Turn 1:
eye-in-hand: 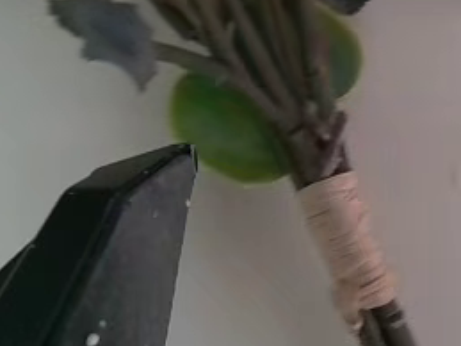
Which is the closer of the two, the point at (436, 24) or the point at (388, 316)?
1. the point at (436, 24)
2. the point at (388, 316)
2
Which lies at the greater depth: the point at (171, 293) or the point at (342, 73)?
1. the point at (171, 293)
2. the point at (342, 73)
2
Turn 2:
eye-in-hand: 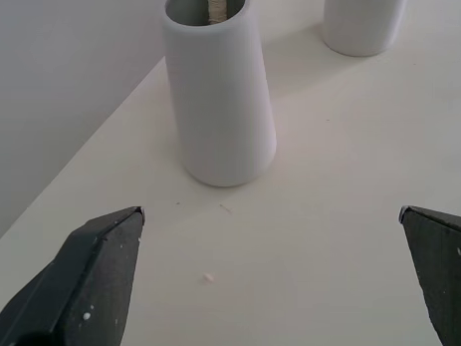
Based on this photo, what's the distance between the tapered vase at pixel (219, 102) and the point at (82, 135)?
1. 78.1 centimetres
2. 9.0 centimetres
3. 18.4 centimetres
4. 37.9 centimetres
3
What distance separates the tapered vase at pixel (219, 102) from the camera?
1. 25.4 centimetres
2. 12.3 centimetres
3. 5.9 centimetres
1
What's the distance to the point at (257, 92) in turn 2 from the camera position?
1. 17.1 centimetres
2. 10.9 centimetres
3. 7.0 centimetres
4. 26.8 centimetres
4
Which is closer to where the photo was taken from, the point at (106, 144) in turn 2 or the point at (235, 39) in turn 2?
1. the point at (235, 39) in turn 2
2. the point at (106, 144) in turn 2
1
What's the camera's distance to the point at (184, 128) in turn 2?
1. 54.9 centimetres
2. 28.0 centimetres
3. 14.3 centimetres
2
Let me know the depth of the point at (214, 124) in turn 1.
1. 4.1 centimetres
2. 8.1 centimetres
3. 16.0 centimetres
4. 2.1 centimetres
3
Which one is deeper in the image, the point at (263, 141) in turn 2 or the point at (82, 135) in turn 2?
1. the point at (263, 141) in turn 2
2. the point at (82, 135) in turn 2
2
